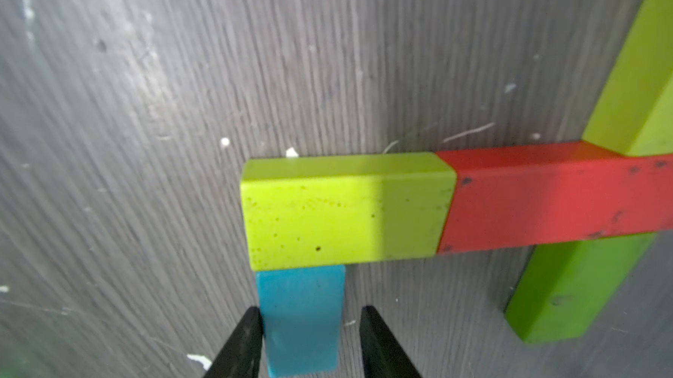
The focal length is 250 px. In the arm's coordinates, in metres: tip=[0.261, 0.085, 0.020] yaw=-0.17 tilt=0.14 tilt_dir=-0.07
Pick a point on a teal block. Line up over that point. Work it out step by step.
Teal block: at (300, 322)
Where the gripper would land: (317, 318)
Gap right in the image ~ -0.006 m
Gap up in the image ~ 0.005 m
Image right, in the arm's axes = (cos(yaw), sin(yaw)) = (cos(-0.17), sin(-0.17)) = (0.986, -0.169)
Image up, in the arm's axes = (-sin(yaw), cos(yaw)) = (0.169, 0.986)
Move = gap right * image right + gap up * image up = -0.006 * (0.986, -0.169) + 0.005 * (0.169, 0.986) = (-0.005, 0.006) m
New position = tip + move = (0.261, 0.085) + (-0.005, 0.006) = (0.256, 0.091) m
Distance to move = sqrt((-0.005)**2 + 0.006**2) = 0.008 m
Lined up before the move (within 0.02 m)? 0.008 < 0.02, so yes
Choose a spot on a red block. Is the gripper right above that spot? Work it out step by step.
Red block: at (554, 197)
Where the gripper would land: (317, 318)
Gap right in the image ~ 0.071 m
Gap up in the image ~ 0.048 m
Image right, in the arm's axes = (cos(yaw), sin(yaw)) = (cos(-0.17), sin(-0.17)) = (0.986, -0.169)
Image up, in the arm's axes = (-sin(yaw), cos(yaw)) = (0.169, 0.986)
Move = gap right * image right + gap up * image up = 0.071 * (0.986, -0.169) + 0.048 * (0.169, 0.986) = (0.078, 0.035) m
New position = tip + move = (0.261, 0.085) + (0.078, 0.035) = (0.339, 0.120) m
Distance to move = sqrt(0.078**2 + 0.035**2) = 0.085 m
Lined up (within 0.02 m)? 0.085 >= 0.02, so no
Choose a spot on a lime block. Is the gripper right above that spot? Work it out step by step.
Lime block: at (343, 208)
Where the gripper would land: (317, 318)
Gap right in the image ~ 0.006 m
Gap up in the image ~ 0.049 m
Image right, in the arm's axes = (cos(yaw), sin(yaw)) = (cos(-0.17), sin(-0.17)) = (0.986, -0.169)
Image up, in the arm's axes = (-sin(yaw), cos(yaw)) = (0.169, 0.986)
Move = gap right * image right + gap up * image up = 0.006 * (0.986, -0.169) + 0.049 * (0.169, 0.986) = (0.014, 0.047) m
New position = tip + move = (0.261, 0.085) + (0.014, 0.047) = (0.275, 0.132) m
Distance to move = sqrt(0.014**2 + 0.047**2) = 0.049 m
Lined up (within 0.02 m)? 0.049 >= 0.02, so no
